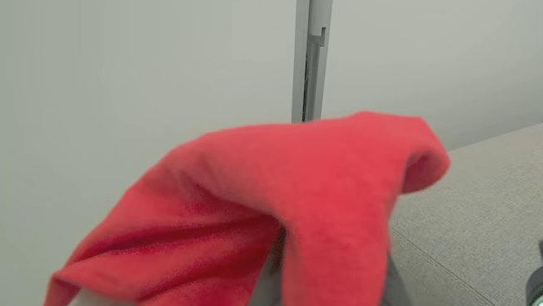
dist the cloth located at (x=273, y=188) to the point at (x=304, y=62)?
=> Just about 71.1 cm.
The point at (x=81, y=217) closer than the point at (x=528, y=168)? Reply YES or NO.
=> NO
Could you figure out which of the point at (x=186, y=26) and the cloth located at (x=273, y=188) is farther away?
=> The point at (x=186, y=26) lies farther out.
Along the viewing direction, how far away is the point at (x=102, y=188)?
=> The depth is 67.1 cm.
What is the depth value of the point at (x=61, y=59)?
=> About 57.3 cm.
